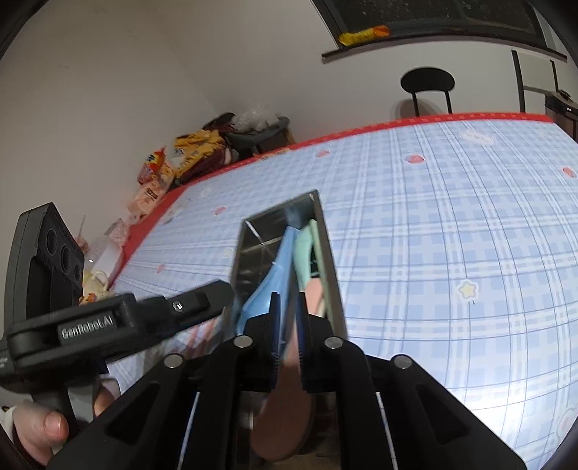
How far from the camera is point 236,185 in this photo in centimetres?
48.9

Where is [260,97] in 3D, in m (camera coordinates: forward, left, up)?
(1.108, 0.159, 0.781)

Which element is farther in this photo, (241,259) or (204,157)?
(204,157)

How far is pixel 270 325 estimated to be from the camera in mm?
90

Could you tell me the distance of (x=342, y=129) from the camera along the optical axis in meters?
1.117

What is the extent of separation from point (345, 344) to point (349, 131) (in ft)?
1.507

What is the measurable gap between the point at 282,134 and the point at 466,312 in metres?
1.179

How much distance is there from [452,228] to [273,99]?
121.5 centimetres

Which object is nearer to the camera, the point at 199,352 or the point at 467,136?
the point at 199,352

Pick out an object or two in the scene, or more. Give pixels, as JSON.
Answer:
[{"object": "pink spoon", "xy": [284, 419]}]

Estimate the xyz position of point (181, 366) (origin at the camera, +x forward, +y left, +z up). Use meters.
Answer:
(0.061, 0.037, -0.045)

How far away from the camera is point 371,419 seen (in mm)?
42

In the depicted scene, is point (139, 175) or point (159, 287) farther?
point (139, 175)

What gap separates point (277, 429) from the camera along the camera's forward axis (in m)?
0.101

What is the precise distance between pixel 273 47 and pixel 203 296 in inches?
49.52

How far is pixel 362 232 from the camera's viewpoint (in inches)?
8.85

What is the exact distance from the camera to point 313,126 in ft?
3.786

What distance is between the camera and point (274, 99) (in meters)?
1.095
